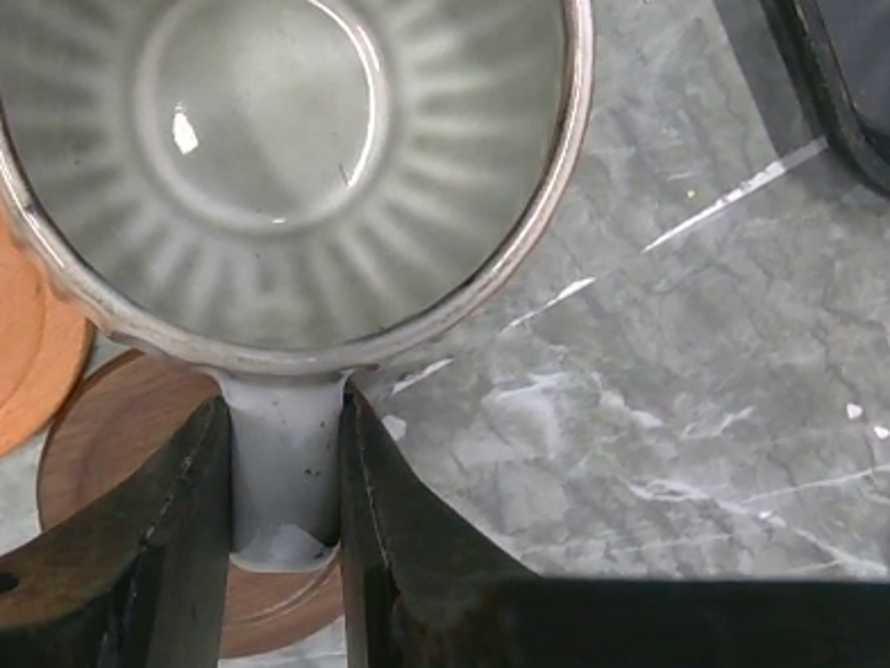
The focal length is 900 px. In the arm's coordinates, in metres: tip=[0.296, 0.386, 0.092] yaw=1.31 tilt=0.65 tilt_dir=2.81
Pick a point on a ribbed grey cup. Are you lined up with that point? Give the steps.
Ribbed grey cup: at (280, 69)
Spot straight below the gripper: (287, 424)
Gap right in the image ≈ 0.000 m
Gap up in the image ≈ 0.058 m
Image right, in the arm's axes = (cos(yaw), sin(yaw)) = (cos(1.31), sin(1.31)) = (0.258, 0.966)
Image up, in the arm's axes = (-sin(yaw), cos(yaw)) = (-0.966, 0.258)
Move = gap right * image right + gap up * image up = 0.000 * (0.258, 0.966) + 0.058 * (-0.966, 0.258) = (-0.056, 0.015) m
Target = tip + move = (0.296, 0.386) + (-0.056, 0.015) = (0.240, 0.401) m
Distance to move = sqrt((-0.056)^2 + 0.015^2) = 0.058 m
Lined up (within 0.02 m)? 0.058 >= 0.02, so no
